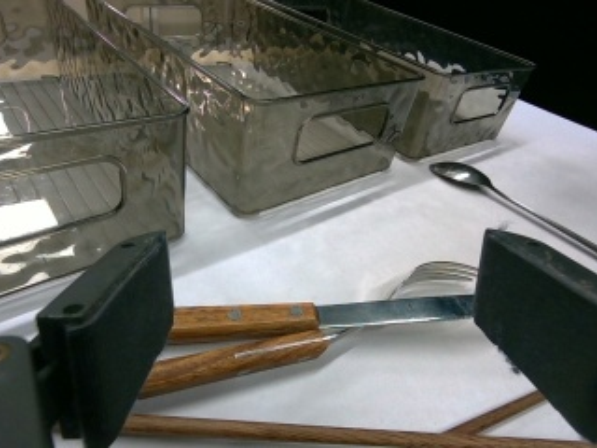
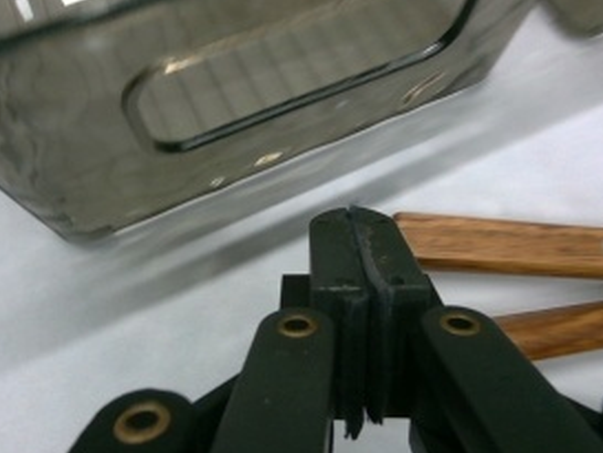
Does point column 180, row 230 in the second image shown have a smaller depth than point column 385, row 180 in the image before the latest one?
Yes
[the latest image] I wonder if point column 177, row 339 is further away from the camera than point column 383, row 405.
Yes
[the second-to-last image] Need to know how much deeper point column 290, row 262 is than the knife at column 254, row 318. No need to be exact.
5 cm
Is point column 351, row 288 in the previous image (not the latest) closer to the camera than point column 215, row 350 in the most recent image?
No
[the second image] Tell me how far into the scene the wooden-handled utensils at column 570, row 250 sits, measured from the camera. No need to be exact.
13 cm
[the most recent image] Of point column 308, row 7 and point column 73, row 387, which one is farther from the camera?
Point column 73, row 387
